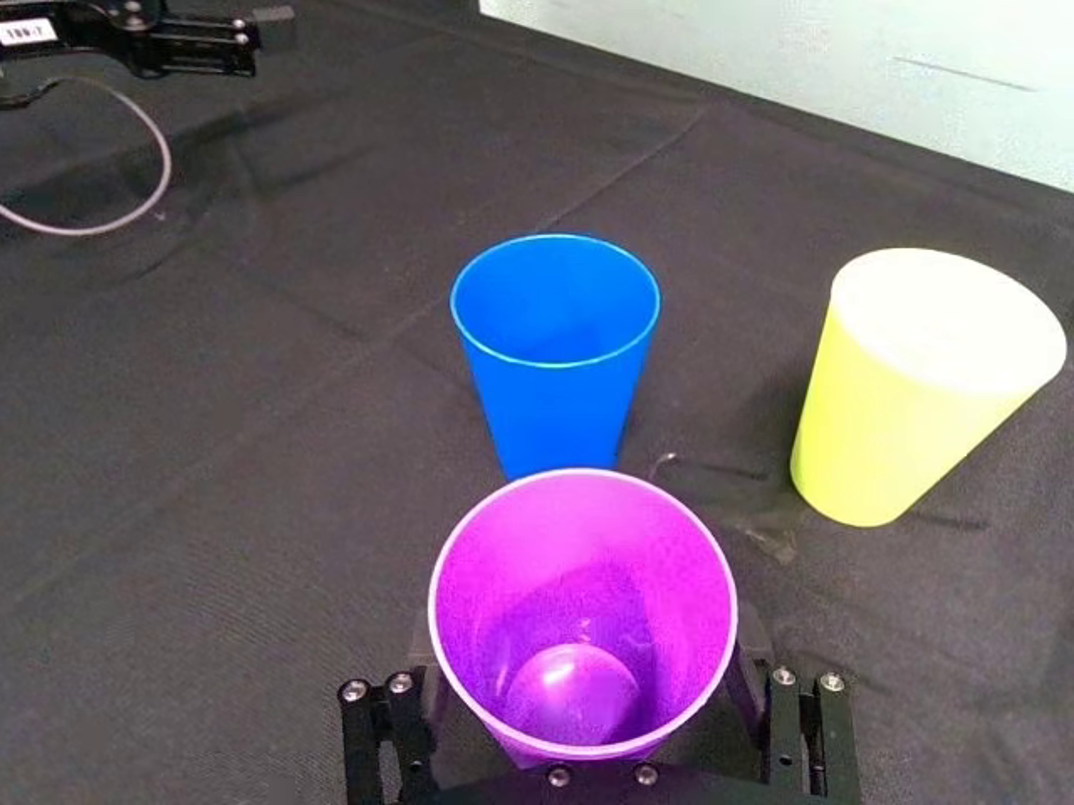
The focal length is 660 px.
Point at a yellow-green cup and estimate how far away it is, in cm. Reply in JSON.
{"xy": [937, 344], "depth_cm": 21.7}
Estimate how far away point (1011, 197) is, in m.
0.379
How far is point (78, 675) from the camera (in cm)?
21.1
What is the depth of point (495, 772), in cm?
18.6
